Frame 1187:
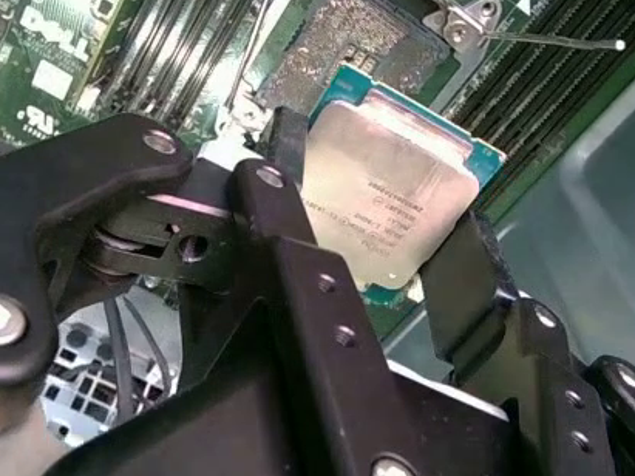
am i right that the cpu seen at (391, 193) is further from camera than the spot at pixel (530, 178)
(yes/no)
No

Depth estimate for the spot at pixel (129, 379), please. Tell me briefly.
Somewhere near 25.3 centimetres.

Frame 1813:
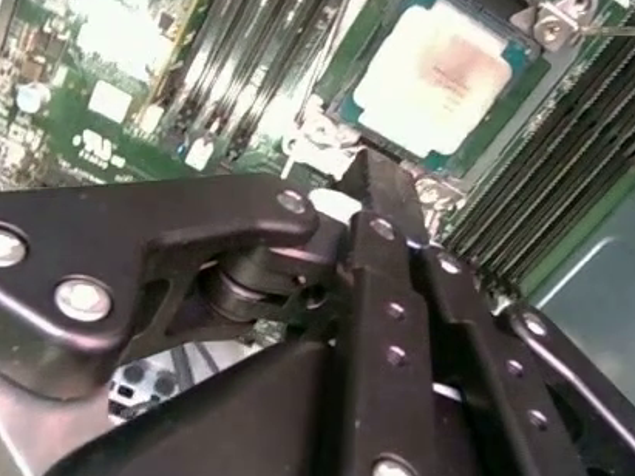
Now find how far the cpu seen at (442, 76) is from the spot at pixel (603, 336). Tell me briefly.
Approximately 10.7 centimetres.

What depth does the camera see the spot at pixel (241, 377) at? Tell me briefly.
About 7.6 centimetres from the camera.

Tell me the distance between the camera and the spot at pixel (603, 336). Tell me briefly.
That's 21.4 centimetres.

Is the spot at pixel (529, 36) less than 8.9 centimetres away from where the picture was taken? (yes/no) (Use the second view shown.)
No

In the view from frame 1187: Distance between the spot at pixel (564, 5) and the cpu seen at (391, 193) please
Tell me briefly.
12.1 centimetres or so.

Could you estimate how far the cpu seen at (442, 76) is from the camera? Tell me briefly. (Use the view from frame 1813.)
Its depth is about 20.5 centimetres.

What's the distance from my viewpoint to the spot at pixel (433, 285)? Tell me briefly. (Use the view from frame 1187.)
It's roughly 15.0 centimetres from the lens.

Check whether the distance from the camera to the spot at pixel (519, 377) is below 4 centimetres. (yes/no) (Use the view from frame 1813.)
No

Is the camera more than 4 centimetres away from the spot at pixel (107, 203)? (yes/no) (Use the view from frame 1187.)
Yes

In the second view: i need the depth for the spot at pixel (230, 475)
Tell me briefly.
Depth: 6.2 centimetres.

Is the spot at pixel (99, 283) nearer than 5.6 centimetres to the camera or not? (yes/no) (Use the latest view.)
No

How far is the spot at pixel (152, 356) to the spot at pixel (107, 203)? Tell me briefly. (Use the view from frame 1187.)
Around 26.0 centimetres.

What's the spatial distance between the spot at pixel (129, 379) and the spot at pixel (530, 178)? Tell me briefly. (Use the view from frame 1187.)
Around 18.5 centimetres, point to point.

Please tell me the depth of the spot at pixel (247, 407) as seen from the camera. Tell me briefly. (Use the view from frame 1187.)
The depth is 7.1 centimetres.

